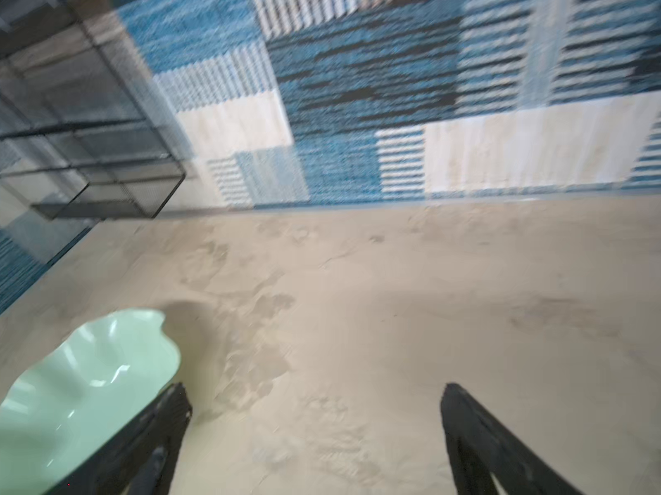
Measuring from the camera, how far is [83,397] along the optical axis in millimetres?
340

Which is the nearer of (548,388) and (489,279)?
(548,388)

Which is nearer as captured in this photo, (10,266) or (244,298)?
(244,298)

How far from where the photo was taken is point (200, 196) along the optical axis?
24.21 inches

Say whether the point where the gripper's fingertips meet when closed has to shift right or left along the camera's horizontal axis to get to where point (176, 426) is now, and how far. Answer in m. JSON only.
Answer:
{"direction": "left", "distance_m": 0.042}

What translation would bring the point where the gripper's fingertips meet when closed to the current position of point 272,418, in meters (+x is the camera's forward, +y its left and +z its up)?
(0.195, 0.054, -0.118)

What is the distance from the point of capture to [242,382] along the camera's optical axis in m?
0.322

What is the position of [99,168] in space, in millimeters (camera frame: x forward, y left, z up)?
(620, 543, 173)

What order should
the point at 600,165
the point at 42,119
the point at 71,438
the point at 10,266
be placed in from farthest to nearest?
the point at 10,266, the point at 42,119, the point at 600,165, the point at 71,438

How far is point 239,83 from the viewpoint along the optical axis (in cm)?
43.3

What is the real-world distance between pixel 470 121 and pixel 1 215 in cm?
94.7

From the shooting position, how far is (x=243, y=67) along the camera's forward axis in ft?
1.360

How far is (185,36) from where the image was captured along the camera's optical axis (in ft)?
1.315

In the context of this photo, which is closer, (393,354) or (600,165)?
(393,354)

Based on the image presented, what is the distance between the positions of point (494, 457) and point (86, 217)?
0.713m

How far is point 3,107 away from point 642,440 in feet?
3.458

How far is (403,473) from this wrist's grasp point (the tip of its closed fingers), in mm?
205

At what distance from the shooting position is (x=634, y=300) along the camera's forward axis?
0.295m

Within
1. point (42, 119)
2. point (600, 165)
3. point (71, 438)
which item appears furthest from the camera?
point (42, 119)

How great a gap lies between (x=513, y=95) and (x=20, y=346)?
0.849 meters

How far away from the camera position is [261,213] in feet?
1.819

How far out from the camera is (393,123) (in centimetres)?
42.4

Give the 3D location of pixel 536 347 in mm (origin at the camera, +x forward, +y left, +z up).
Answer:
(284, -199, -91)

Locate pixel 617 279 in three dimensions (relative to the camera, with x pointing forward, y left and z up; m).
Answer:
(0.312, -0.300, -0.032)

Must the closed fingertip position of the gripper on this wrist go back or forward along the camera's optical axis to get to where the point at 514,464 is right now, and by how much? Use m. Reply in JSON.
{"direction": "back", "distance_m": 0.029}

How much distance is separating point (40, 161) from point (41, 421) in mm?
613

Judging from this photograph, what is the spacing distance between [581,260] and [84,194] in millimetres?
941
